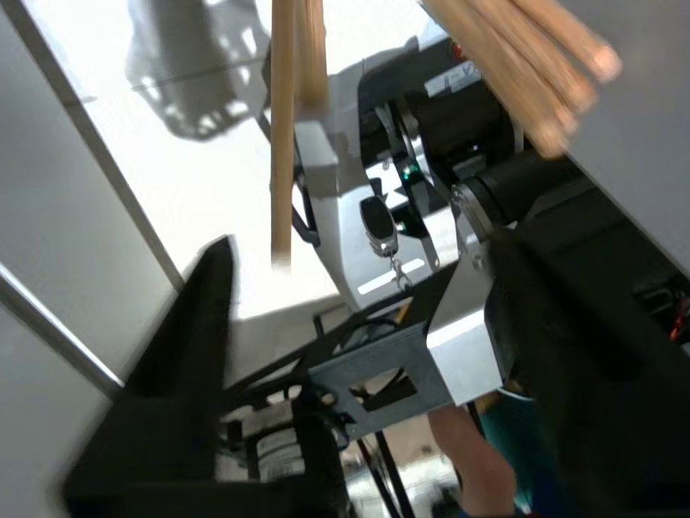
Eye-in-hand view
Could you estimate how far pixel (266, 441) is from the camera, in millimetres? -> around 408 mm
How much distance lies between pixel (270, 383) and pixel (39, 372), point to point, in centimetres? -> around 22 cm
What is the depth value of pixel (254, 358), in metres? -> around 1.35 m
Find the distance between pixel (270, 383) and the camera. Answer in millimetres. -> around 425 mm
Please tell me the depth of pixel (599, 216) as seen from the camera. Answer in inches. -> around 15 in
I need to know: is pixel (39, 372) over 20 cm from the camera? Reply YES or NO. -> YES
